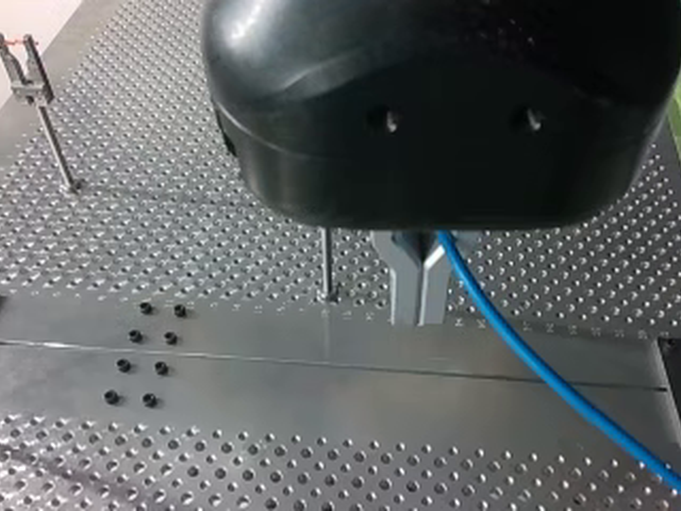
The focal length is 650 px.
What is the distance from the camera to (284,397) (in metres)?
0.52

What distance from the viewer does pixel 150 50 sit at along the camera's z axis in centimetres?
88.5

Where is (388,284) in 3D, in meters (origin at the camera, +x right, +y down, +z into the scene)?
(0.045, 0.027, 0.603)

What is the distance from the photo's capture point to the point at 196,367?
539mm

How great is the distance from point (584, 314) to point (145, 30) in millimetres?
699

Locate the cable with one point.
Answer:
[552,373]

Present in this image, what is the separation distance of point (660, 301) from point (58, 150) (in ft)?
1.96

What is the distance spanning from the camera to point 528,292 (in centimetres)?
59.4

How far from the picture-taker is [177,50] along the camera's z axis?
0.89 meters

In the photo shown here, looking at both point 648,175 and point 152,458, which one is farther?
point 648,175

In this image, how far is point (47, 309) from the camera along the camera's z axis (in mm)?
583

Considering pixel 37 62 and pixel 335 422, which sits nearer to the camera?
pixel 335 422

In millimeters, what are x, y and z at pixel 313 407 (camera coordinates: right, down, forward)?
(-21, 121, 512)

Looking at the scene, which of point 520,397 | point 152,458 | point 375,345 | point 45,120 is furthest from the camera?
point 45,120

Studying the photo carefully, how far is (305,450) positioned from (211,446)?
0.07 meters

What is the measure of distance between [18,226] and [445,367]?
43.8 cm

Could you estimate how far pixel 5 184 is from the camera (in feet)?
2.29

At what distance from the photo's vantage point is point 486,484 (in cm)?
46.7
